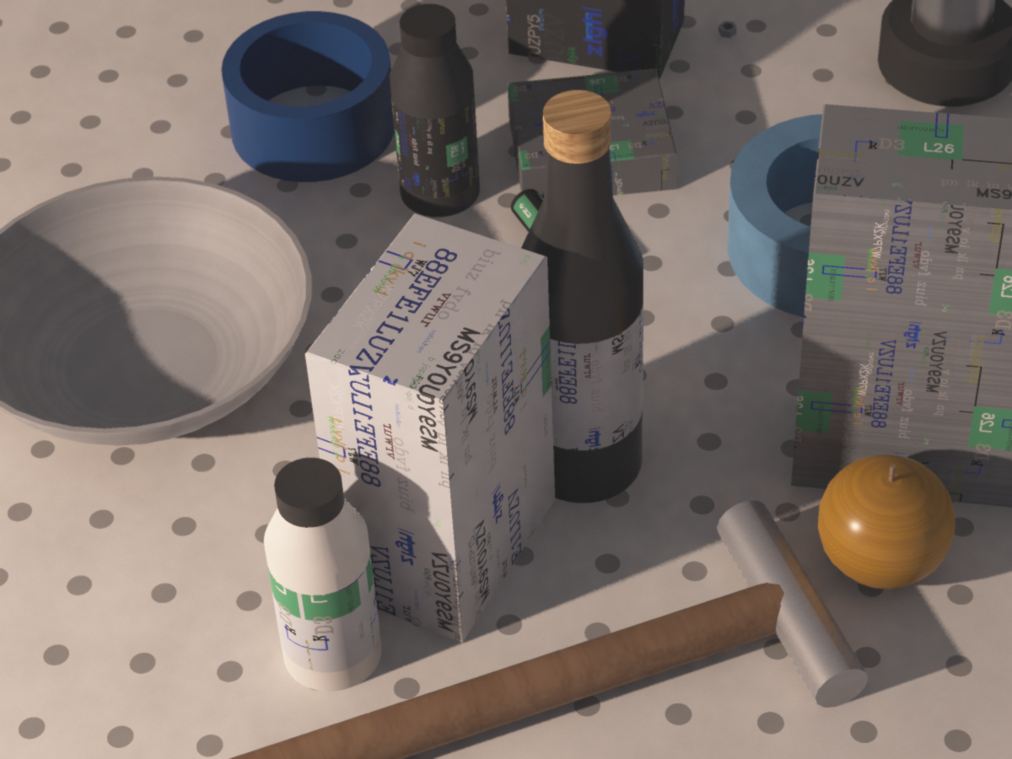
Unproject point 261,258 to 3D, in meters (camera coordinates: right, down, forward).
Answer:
(-0.132, -0.065, 1.297)

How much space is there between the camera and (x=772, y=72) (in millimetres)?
1435

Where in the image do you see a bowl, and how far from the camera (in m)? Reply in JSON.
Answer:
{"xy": [144, 309], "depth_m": 1.310}

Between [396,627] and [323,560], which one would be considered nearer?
[323,560]

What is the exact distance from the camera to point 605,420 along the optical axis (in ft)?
3.83

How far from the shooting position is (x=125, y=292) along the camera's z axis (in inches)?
51.81

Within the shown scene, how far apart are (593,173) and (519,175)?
305mm

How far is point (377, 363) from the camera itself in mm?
1044

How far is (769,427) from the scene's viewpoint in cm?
124.0

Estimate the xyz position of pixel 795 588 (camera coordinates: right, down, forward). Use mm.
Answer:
(137, 98, 1133)

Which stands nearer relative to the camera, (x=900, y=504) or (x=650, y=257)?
(x=900, y=504)

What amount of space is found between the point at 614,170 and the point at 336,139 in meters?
0.16

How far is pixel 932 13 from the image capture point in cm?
138.1

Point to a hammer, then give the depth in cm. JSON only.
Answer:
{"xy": [619, 658], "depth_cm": 111.3}

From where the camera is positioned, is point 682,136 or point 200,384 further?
point 682,136

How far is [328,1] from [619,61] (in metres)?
0.20

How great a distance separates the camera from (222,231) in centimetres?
131.0

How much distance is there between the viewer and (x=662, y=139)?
1355 millimetres

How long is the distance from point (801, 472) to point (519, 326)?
19.8cm
